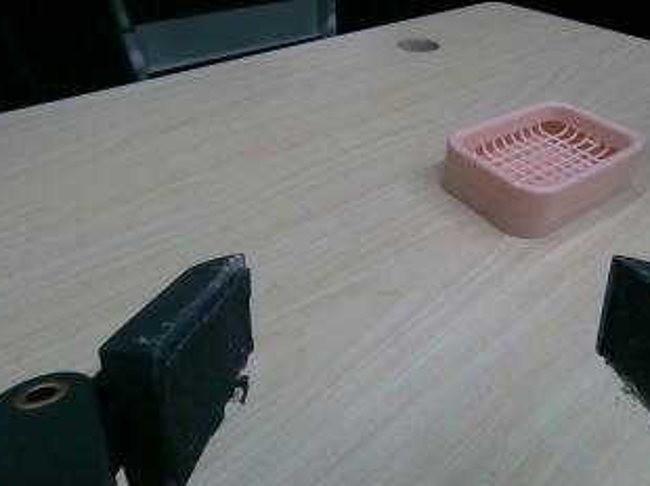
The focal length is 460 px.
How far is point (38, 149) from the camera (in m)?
0.323
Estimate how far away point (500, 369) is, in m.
0.204
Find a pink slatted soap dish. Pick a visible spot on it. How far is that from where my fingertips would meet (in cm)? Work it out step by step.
Where the fingertips would meet: at (427, 277), depth ≈ 11.2 cm
Pink slatted soap dish: at (542, 162), depth ≈ 30.8 cm
Ahead = object depth − fingertip depth = 30.8 − 11.2 = 19.6 cm
Right of the fingertips ≈ 9.7 cm
Down from the fingertips ≈ -6.7 cm
Distance = √(ahead² + right² + down²) = √(19.6² + 9.7² + (-6.7)²) = 22.9 cm
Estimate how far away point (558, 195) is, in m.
0.257
